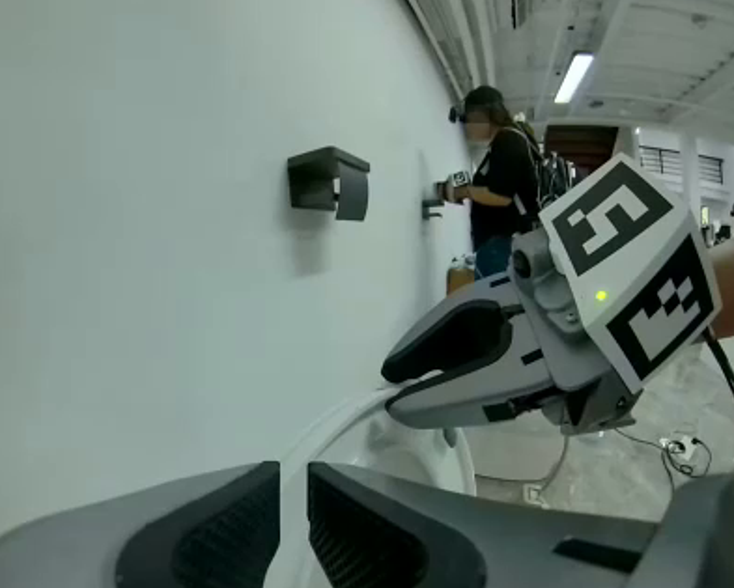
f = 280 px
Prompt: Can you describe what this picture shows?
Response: Two gripper devices, one carrying black-and-white markers, are held over a white basin-like fixture beside a pale wall with a dark holder on it, while a person in a black cap and shirt stands further along the wall.

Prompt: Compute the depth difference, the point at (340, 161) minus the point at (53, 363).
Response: 33.3 centimetres

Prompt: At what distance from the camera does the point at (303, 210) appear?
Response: 59.0 centimetres

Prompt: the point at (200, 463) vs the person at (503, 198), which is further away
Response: The person at (503, 198)

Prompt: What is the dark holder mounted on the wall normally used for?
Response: Holding toilet paper

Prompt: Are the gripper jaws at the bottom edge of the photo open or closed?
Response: Slightly open

